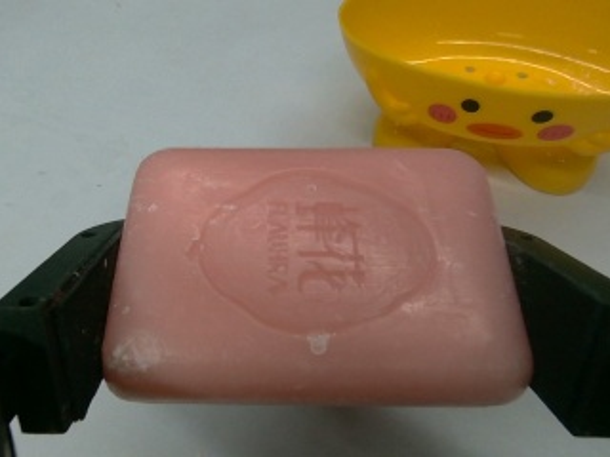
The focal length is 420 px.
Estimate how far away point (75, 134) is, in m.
0.229
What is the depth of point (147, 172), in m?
0.084
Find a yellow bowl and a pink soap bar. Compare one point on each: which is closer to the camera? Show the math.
Yellow bowl: pixel (498, 71), depth ≈ 17.3 cm
Pink soap bar: pixel (315, 290), depth ≈ 7.2 cm
Comparison: 7.2 < 17.3
Answer: pink soap bar
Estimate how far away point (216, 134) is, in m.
0.212
